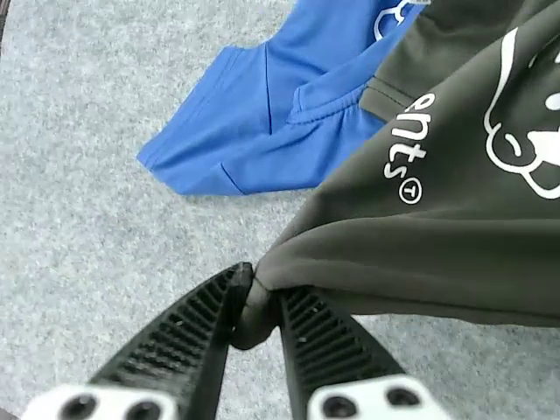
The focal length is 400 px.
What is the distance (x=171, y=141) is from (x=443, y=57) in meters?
0.181

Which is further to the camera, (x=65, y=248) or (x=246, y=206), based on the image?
(x=65, y=248)

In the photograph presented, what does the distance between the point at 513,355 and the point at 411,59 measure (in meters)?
0.163

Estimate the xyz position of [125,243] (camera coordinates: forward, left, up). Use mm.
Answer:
(301, 109, -28)

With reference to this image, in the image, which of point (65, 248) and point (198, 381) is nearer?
point (198, 381)

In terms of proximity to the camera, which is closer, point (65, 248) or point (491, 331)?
point (491, 331)

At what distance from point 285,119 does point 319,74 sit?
3.4cm

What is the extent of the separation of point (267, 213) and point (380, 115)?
9.3 cm

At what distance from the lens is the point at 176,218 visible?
288 millimetres

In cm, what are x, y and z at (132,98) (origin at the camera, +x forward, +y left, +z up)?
(31.5, 10.9, 8.5)

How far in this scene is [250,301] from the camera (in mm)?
118

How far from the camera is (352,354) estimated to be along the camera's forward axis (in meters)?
0.090

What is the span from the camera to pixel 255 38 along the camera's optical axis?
28.0cm

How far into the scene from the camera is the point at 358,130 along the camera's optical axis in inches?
9.18

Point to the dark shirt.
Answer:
(455,202)

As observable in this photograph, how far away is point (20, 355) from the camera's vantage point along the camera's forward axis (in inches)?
12.82

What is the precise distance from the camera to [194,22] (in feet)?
0.987

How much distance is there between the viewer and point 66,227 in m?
0.325
